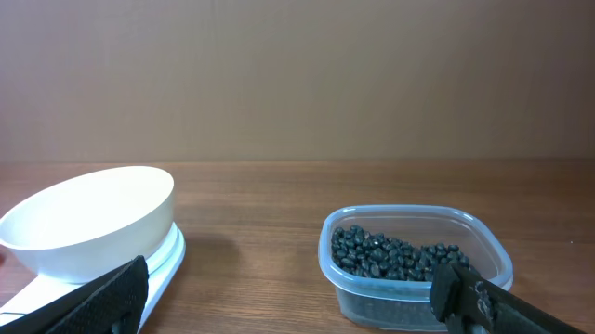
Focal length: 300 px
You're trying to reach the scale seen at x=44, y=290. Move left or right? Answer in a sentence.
Relative to the gripper, the scale is on the left.
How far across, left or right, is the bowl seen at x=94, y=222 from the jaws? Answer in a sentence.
The left/right gap between the gripper fingers and the bowl seen at x=94, y=222 measures 24.8 centimeters left.
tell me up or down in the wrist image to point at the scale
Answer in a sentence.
Judging by the wrist camera, the tool tip reaches alignment with the scale by moving down.
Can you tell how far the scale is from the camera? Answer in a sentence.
The scale sits 31.7 centimeters from the camera.
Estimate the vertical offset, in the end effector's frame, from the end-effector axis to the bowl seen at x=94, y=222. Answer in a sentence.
The TCP, moving up or down in the end effector's frame to center on the bowl seen at x=94, y=222, needs to go 14.4 centimeters down.
